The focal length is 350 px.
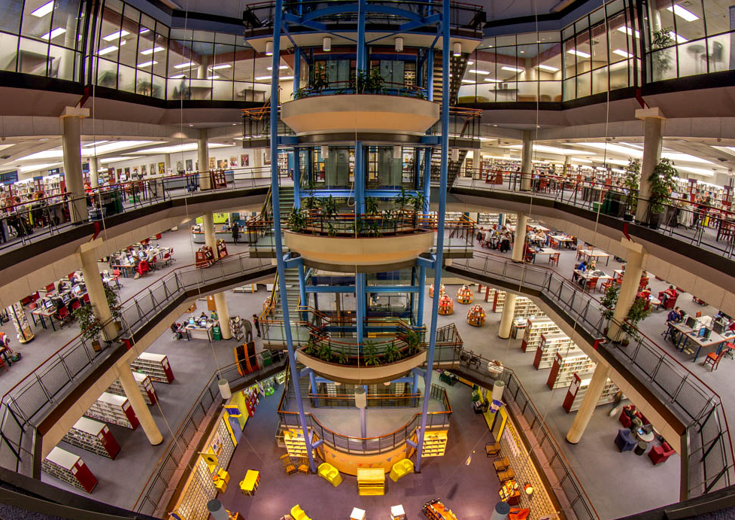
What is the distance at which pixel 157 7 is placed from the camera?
15.6m

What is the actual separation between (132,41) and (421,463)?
22.1 meters

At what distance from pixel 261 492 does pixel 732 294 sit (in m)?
16.8

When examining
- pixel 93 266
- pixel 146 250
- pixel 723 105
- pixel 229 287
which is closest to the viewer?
pixel 723 105

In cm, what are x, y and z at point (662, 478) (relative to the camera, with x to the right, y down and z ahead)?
(1079, 798, 1280)

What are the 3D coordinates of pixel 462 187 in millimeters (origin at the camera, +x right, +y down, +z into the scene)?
(5208, -3978, 19089)

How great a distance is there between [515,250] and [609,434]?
1005cm

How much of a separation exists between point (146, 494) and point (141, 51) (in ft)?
57.1

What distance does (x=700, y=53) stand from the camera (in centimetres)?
978

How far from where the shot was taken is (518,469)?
14357 mm

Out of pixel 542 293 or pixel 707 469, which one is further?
pixel 542 293

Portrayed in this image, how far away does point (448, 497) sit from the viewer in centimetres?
1420

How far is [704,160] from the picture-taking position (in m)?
21.1

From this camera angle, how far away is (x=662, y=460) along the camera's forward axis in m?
13.3

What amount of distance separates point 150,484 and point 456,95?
20.7 metres

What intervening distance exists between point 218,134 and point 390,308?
576 inches

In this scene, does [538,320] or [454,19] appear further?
[538,320]

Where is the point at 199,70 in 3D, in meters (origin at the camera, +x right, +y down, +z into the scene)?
(-8.70, -9.84, 17.91)

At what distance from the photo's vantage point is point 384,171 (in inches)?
588

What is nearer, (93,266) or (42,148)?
(93,266)

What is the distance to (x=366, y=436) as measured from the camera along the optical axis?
14.5 meters

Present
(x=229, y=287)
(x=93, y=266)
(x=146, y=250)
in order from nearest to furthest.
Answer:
(x=93, y=266) → (x=229, y=287) → (x=146, y=250)

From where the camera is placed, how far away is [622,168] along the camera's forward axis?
119 ft
